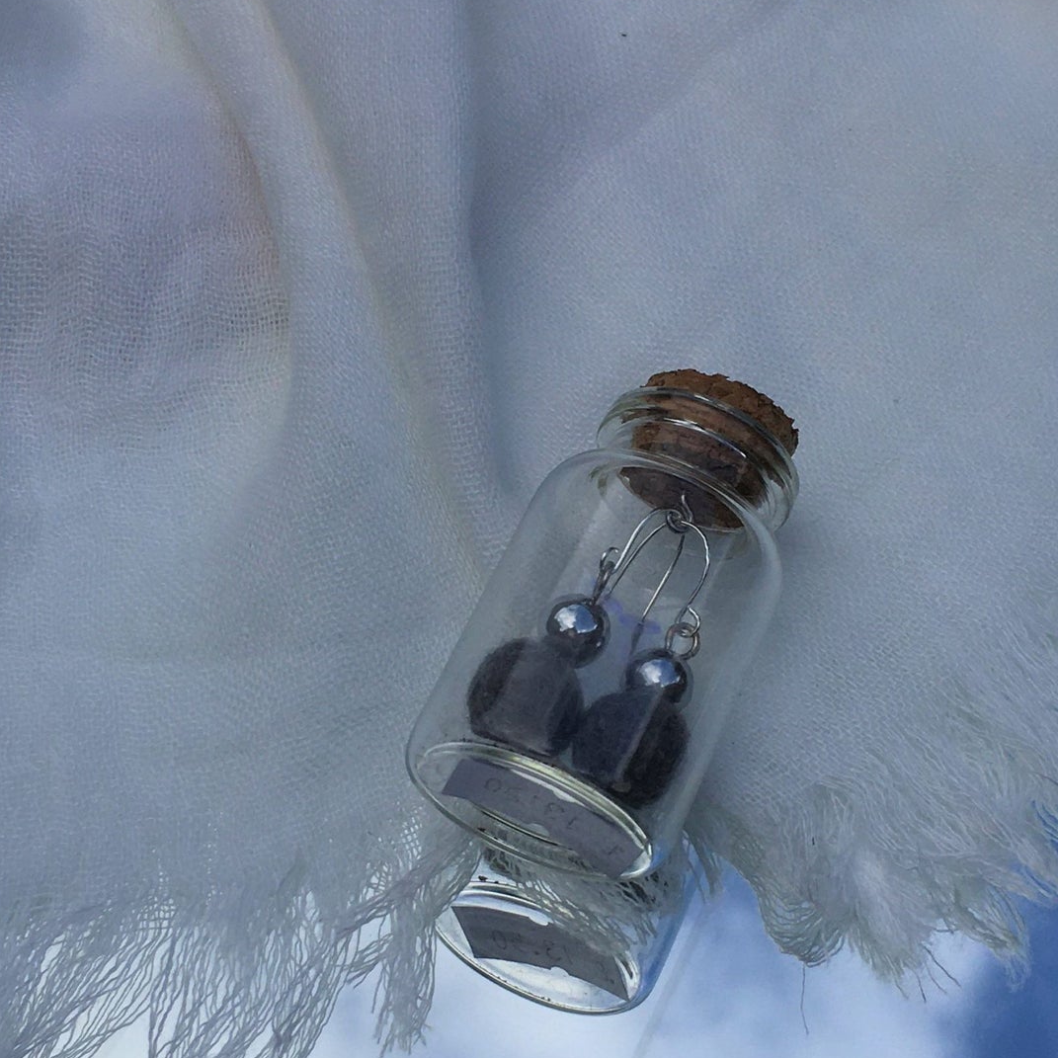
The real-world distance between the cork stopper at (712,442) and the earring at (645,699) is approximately 1.1 in.
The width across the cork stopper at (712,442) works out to 0.7 in.
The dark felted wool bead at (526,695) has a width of 0.5 in.
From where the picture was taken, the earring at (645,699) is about 10.7 in away.
